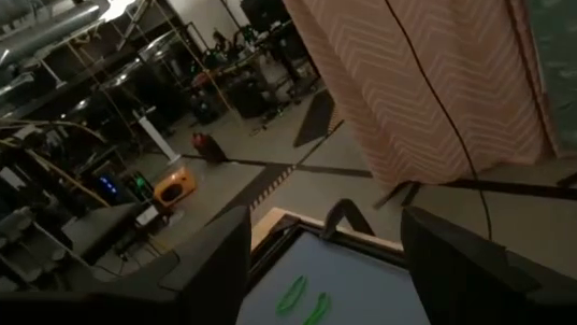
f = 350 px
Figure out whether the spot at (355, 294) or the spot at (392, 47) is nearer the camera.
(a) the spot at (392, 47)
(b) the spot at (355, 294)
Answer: b
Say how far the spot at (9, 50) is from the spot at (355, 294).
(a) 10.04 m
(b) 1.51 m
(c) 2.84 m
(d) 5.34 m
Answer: d
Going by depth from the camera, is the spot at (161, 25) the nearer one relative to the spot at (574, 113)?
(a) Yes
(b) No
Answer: b
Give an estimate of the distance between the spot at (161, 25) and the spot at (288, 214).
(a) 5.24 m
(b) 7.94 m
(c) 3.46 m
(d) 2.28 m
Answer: a
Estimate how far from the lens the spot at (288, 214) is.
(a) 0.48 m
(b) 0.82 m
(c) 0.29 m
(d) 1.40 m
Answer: b
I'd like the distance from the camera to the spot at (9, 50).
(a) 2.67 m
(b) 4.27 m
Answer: b
